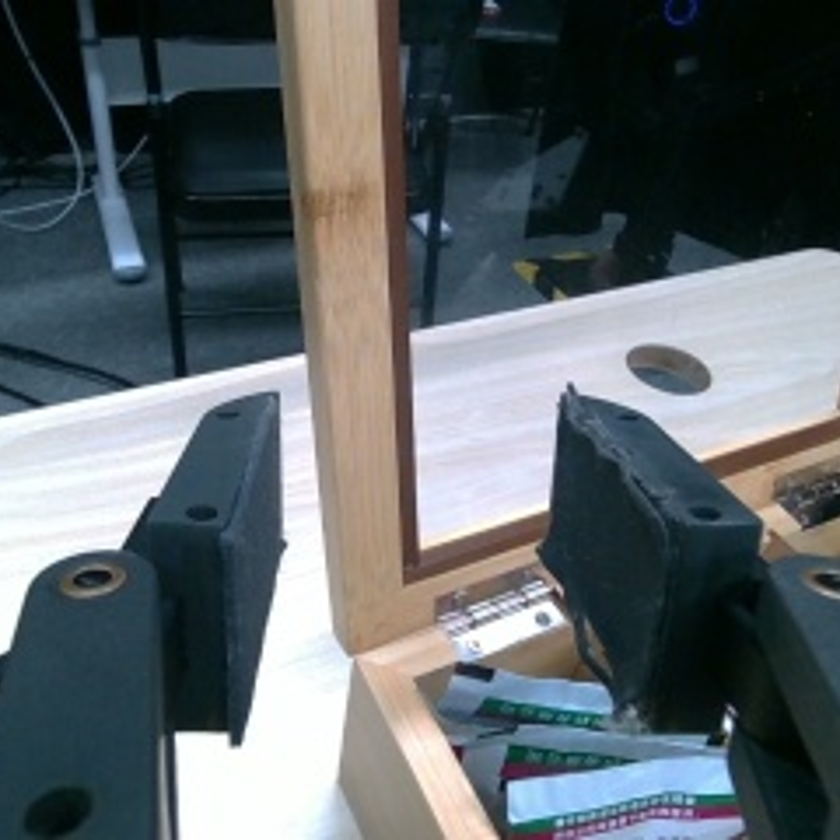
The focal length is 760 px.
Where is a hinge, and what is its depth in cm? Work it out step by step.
Location: (495, 614)
Edge pixels: (488, 583), (511, 645)
Size in pixels = sqrt((511 - 488)**2 + (645 - 583)**2) = 66 px
Real size ~ 1.9 cm
Distance from the camera = focal length * real size / size in pixels = 760 * 1.9 / 66 = 21.9 cm
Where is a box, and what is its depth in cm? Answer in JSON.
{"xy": [792, 425], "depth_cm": 26.9}
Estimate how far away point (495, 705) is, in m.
0.193
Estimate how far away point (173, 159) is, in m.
1.155
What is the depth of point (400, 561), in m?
0.206
